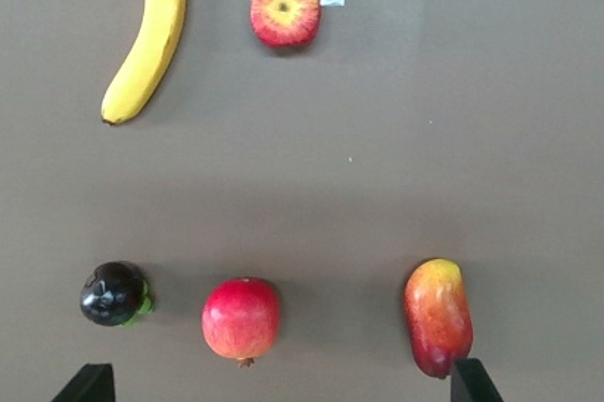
(1) How deep is the apple at pixel (286,11) relative to the fingertips, in the gripper's pointing direction? Round it.
Solution: approximately 36 centimeters
(2) How long is a straight line from the fingertips to the banana at pixel (151,22)? Round it.
Solution: approximately 44 centimeters
(3) How big is the sideways gap from the hand to the apple at pixel (286,11), and which way? Round it.
Solution: left 2 centimeters
(4) How much higher or lower than the tool line is the apple at pixel (286,11), as seen by the wrist camera? Round it.
Solution: up 16 centimeters
